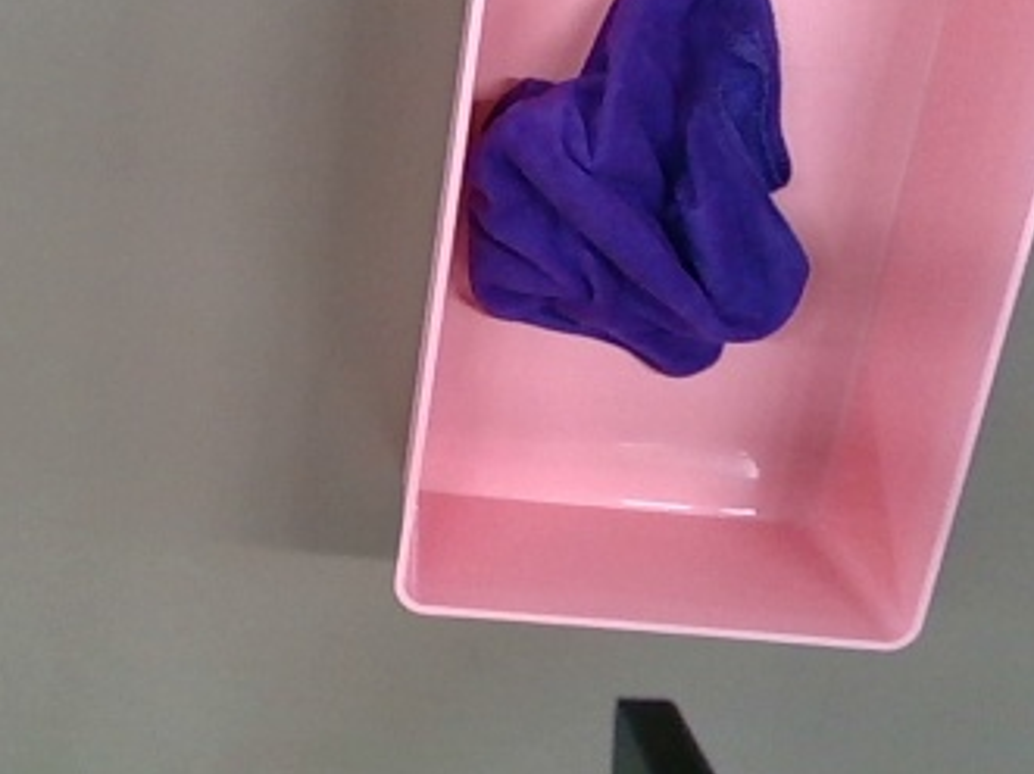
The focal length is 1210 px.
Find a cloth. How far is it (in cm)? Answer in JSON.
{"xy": [645, 176], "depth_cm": 54.5}
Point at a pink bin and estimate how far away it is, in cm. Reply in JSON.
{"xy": [691, 582], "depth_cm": 57.6}
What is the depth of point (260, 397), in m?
0.611
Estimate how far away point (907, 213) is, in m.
0.581
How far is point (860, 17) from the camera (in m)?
0.559
